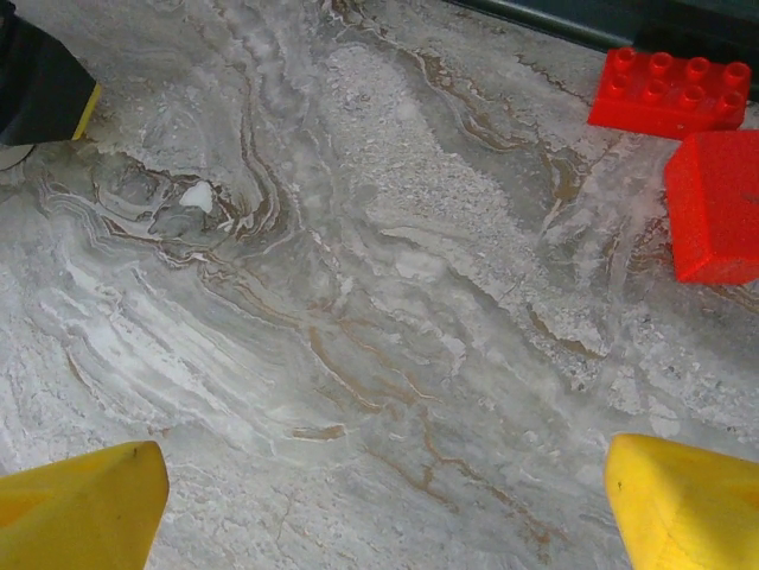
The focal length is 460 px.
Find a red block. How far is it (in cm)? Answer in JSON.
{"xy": [659, 94], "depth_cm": 21.3}
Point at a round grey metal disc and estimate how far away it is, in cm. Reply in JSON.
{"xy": [8, 160], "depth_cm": 29.1}
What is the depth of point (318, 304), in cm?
23.1
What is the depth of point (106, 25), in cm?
31.8
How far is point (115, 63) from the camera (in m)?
0.305
